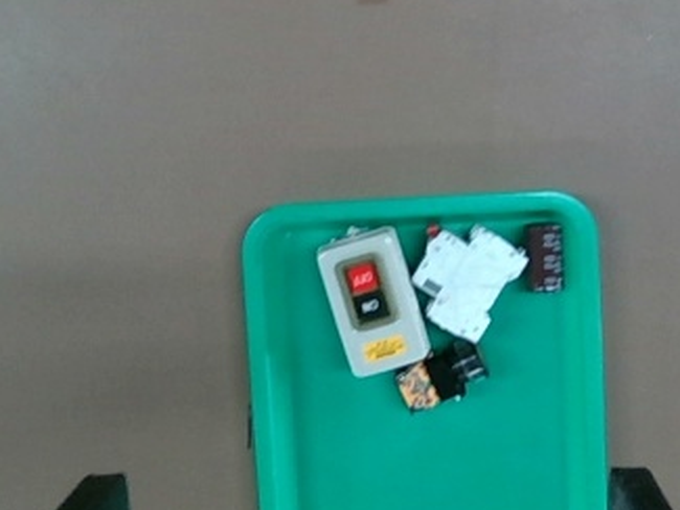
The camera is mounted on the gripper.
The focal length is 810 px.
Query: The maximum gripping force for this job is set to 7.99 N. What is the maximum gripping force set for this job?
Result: 7.99 N
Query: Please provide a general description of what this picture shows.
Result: The picture shows a green tray on a plain brownish-grey surface, holding several electrical components, including a grey box with a red and a black button.
Query: Determine whether the spot at pixel [84, 329] is positioned at a distance of less than 90 cm from the camera.
Result: Yes
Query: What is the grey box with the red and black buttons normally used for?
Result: Switching electrical equipment on and off
